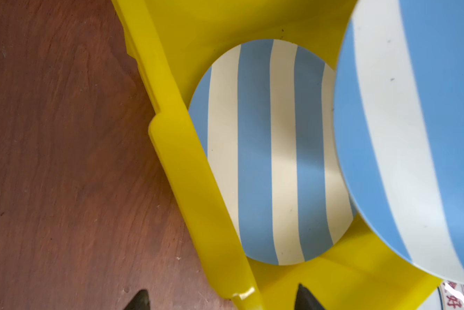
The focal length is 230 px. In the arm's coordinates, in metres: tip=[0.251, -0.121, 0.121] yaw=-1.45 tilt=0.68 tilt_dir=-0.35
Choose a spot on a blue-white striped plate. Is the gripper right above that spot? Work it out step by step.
Blue-white striped plate: at (261, 103)
Where the gripper would land: (210, 285)
Gap right in the image: about 0.073 m
Gap up in the image: about 0.118 m
Image right, in the arm's axes = (cos(yaw), sin(yaw)) = (cos(-1.45), sin(-1.45)) = (0.121, -0.993)
Image up, in the arm's axes = (-sin(yaw), cos(yaw)) = (0.993, 0.121)
Move = gap right * image right + gap up * image up = 0.073 * (0.121, -0.993) + 0.118 * (0.993, 0.121) = (0.126, -0.058) m
Goal = tip + move = (0.251, -0.121) + (0.126, -0.058) = (0.377, -0.179) m
Length of the move = sqrt(0.126^2 + (-0.058)^2) = 0.139 m
Lined up (within 0.02 m)? 0.139 >= 0.02, so no
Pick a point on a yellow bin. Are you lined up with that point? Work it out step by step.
Yellow bin: at (198, 0)
Where the gripper would land: (210, 285)
Gap right in the image: about 0.000 m
Gap up in the image: about 0.161 m
Image right, in the arm's axes = (cos(yaw), sin(yaw)) = (cos(-1.45), sin(-1.45)) = (0.121, -0.993)
Image up, in the arm's axes = (-sin(yaw), cos(yaw)) = (0.993, 0.121)
Move = gap right * image right + gap up * image up = 0.000 * (0.121, -0.993) + 0.161 * (0.993, 0.121) = (0.160, 0.019) m
Goal = tip + move = (0.251, -0.121) + (0.160, 0.019) = (0.411, -0.102) m
Length of the move = sqrt(0.160^2 + 0.019^2) = 0.161 m
Lined up (within 0.02 m)? 0.161 >= 0.02, so no
